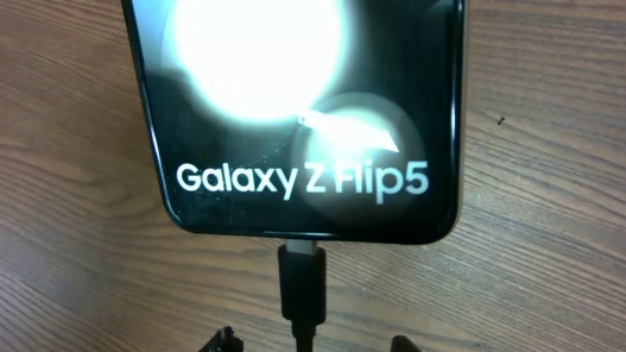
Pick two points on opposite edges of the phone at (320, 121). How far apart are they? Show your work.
Physical span ≈ 7.0 cm
Edges: (147, 121), (463, 121)
Span in the image = 463 - 147 = 316 px
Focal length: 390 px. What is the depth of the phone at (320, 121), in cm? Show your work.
Depth = focal length × physical span / span in the image = 390 × 7.0 / 316 = 8.6 cm
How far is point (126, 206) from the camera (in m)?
0.349
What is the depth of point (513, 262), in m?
0.276
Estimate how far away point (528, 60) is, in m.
0.292
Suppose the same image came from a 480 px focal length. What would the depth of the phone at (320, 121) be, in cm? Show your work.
Depth = focal length × physical span / span in the image = 480 × 7.0 / 316 = 10.6 cm
